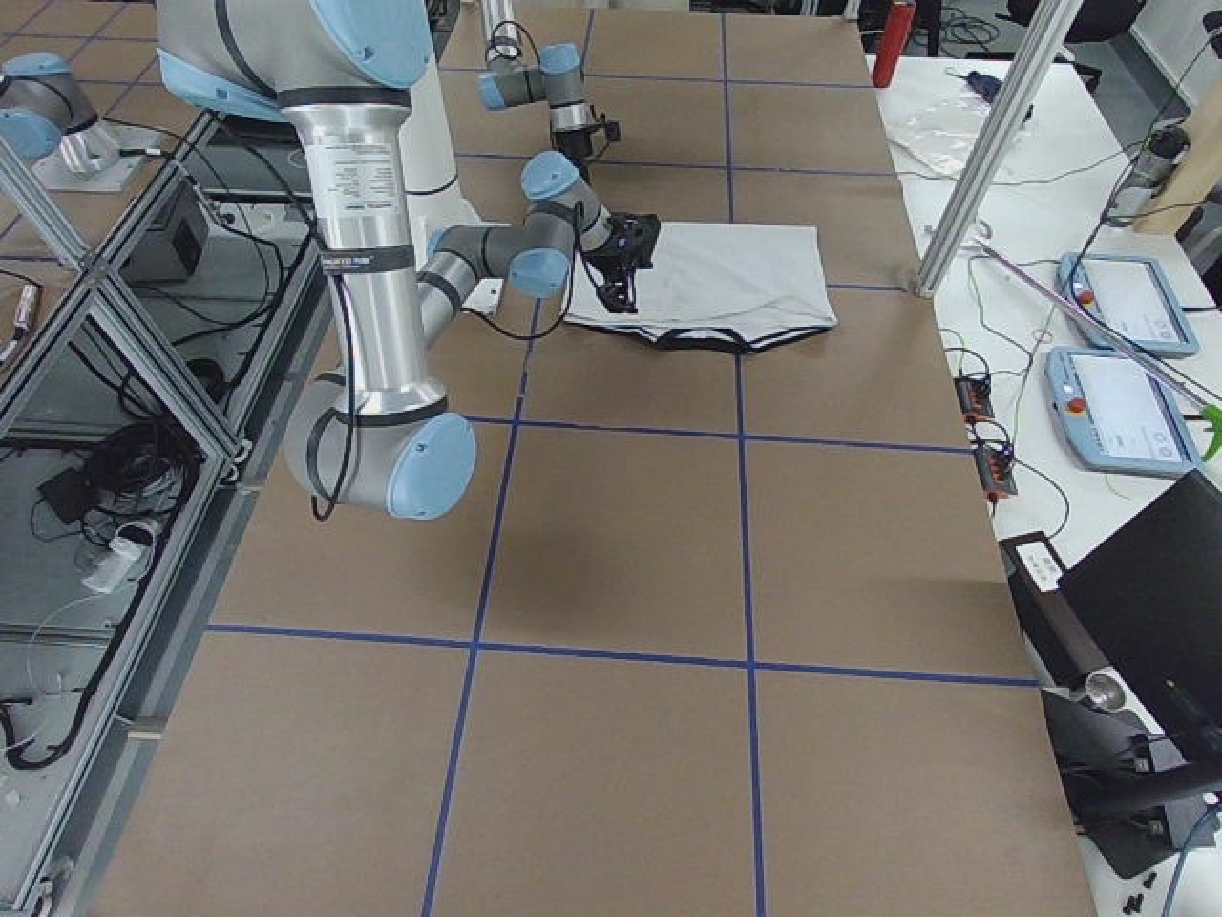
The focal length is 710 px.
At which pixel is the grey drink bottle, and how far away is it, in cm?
(1167, 146), 158.3 cm
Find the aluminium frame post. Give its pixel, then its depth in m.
(1054, 31), 1.012 m
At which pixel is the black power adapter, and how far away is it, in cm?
(69, 495), 198.1 cm
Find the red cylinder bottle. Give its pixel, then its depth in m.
(896, 29), 1.991 m
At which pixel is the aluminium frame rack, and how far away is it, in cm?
(157, 373), 179.7 cm
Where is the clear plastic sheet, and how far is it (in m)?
(944, 127), 1.973 m
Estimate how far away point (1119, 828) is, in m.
0.967
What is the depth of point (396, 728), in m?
0.957
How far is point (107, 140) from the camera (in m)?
1.704
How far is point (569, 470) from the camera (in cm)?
119.4
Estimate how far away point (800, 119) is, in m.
1.831
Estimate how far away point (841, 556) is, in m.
1.107
